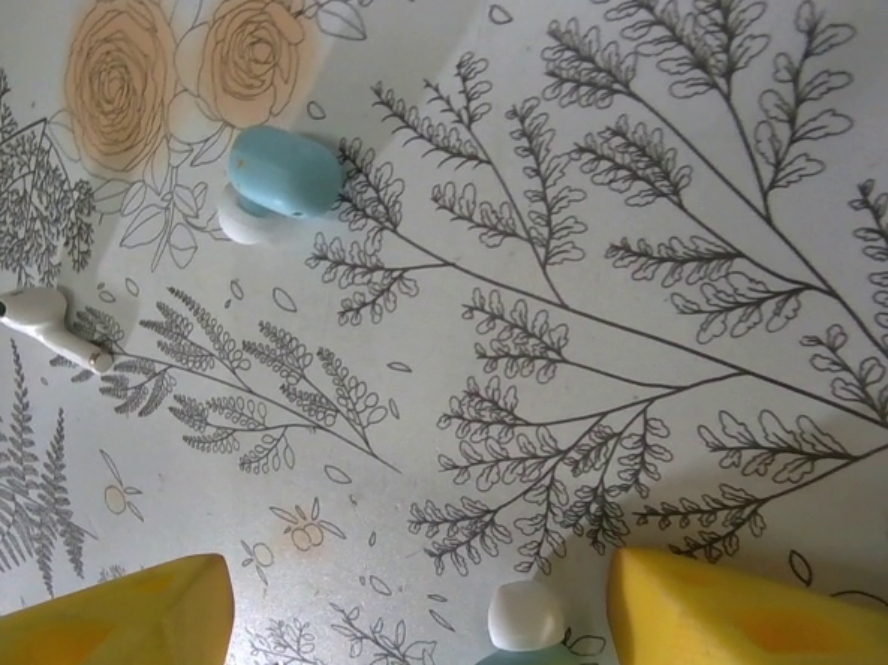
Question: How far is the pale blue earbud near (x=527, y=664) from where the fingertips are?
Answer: 0.023 m away.

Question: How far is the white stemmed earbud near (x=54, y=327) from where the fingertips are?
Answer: 0.118 m away.

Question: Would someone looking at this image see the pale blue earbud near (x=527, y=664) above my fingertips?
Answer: No.

